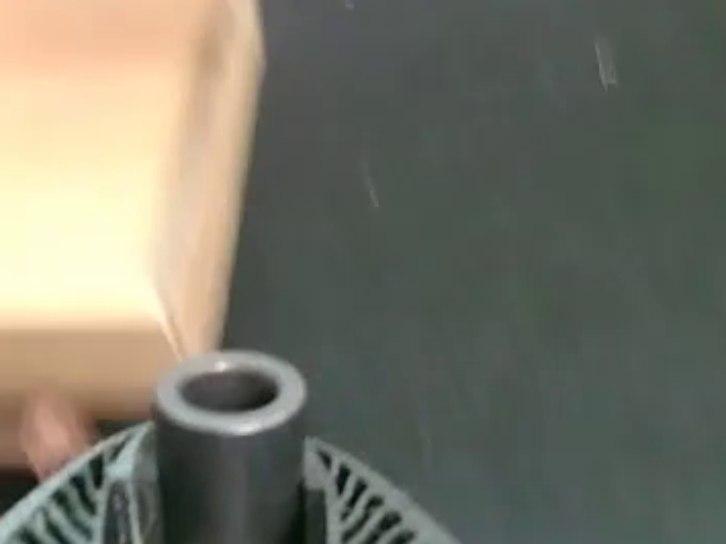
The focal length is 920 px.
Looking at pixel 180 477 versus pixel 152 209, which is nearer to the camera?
pixel 180 477

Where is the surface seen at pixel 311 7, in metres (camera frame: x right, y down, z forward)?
(-0.018, -0.090, 0.318)

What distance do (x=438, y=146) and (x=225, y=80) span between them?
0.210ft

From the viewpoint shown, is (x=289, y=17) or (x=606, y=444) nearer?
(x=606, y=444)

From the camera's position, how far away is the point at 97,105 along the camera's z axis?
0.962ft

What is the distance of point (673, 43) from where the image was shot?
0.294 m

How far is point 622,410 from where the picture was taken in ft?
0.709

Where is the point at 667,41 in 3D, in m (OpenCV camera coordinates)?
(0.092, -0.069, 0.294)

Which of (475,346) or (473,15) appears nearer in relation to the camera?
(475,346)

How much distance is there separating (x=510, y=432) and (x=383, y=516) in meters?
0.108

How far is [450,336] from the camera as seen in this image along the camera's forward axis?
0.231 meters

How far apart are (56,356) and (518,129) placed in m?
0.149

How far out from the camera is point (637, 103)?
279mm

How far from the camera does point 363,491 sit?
0.395 feet

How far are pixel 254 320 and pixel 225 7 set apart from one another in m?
0.116

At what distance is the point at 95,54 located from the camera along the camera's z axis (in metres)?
0.309

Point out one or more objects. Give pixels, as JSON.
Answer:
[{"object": "short black sleeve", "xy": [230, 414]}]

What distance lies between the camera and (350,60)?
300 mm
